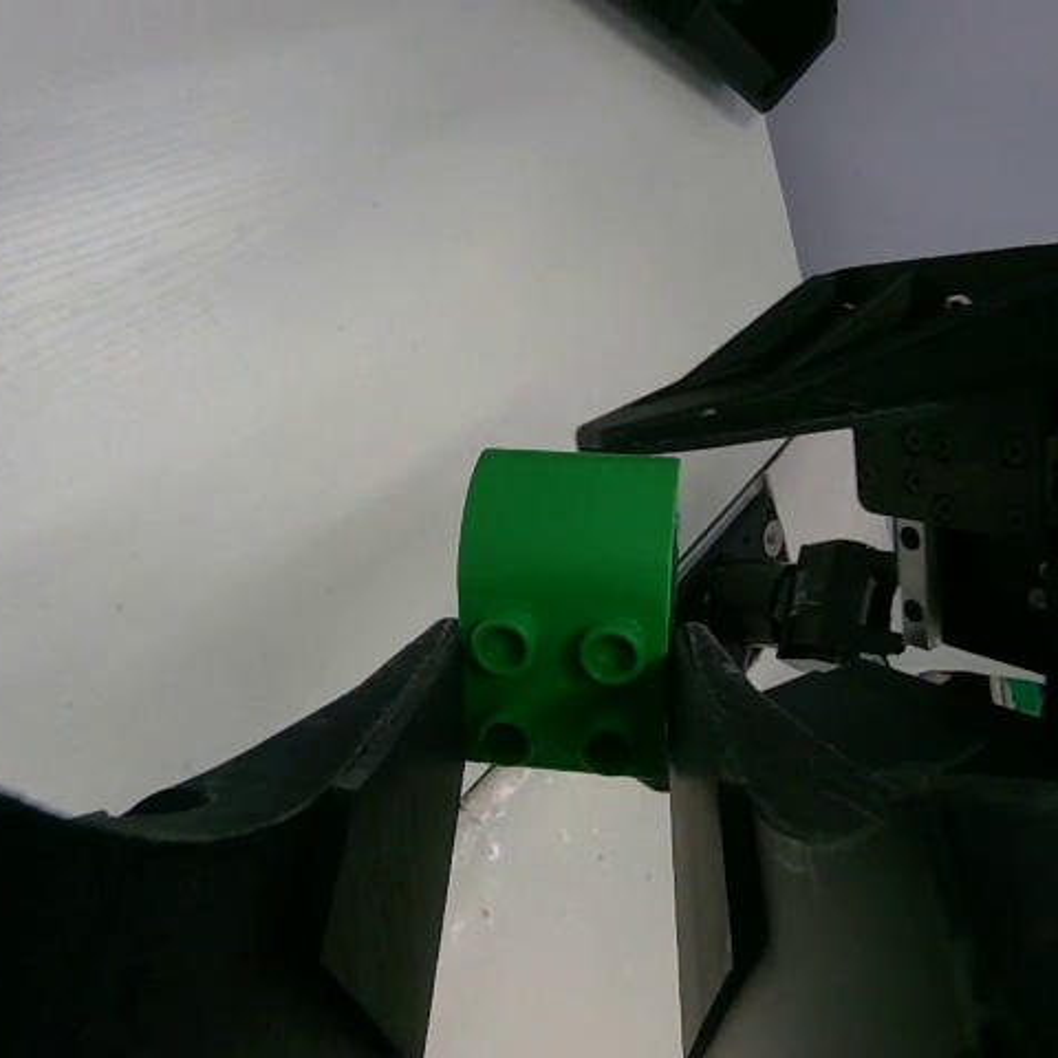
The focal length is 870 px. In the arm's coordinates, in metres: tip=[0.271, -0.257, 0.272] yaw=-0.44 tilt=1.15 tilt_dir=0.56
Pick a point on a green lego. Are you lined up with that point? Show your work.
Green lego: pixel (565, 534)
Where the gripper would land if lowered straight down: (40, 583)
Error right in the image ≈ -0.018 m, after correcting for the viewing angle (in raw pixels, the point is right of the landing spot)
Error up in the image ≈ 0.018 m
Image right, in the arm's axes = (cos(yaw), sin(yaw)) = (cos(-0.44), sin(-0.44)) = (0.905, -0.426)
Image up, in the arm's axes = (-sin(yaw), cos(yaw)) = (0.426, 0.905)
Move = error right · image right + error up · image up = -0.018 · (0.905, -0.426) + 0.018 · (0.426, 0.905) = (-0.009, 0.024) m
Target = tip + move = (0.271, -0.257) + (-0.009, 0.024) = (0.262, -0.233) m
Length of the move = √((-0.009)² + 0.024²) = 0.026 m
Lined up (within 0.02 m)? 0.026 ≥ 0.02, so no
